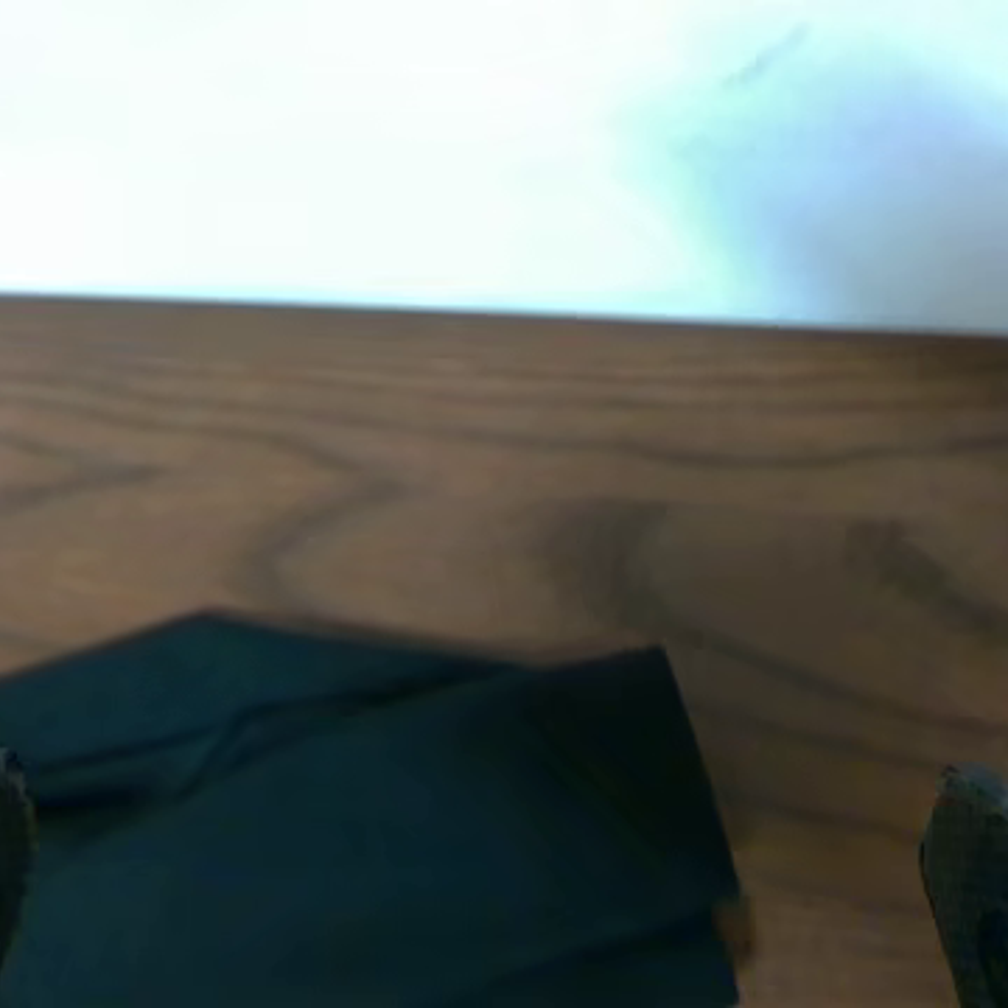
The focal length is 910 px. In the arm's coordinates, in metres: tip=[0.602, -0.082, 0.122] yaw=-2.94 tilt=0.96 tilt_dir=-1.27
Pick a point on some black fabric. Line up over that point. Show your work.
Black fabric: pixel (359, 824)
Going straight down, the gripper lands at: (557, 938)
Gap right in the picture ≈ -0.047 m
Gap up in the picture ≈ 0.025 m
Picture right, in the arm's axes = (cos(yaw), sin(yaw)) = (cos(-2.94), sin(-2.94)) = (-0.980, -0.200)
Picture up, in the arm's axes = (-sin(yaw), cos(yaw)) = (0.200, -0.980)
Move = gap right × picture right + gap up × picture up = -0.047 × (-0.980, -0.200) + 0.025 × (0.200, -0.980) = (0.051, -0.015) m
Target = tip + move = (0.602, -0.082) + (0.051, -0.015) = (0.653, -0.097) m
Length of the move = √(0.051² + (-0.015)²) = 0.053 m
Already lined up (within 0.02 m)? 0.053 ≥ 0.02, so no
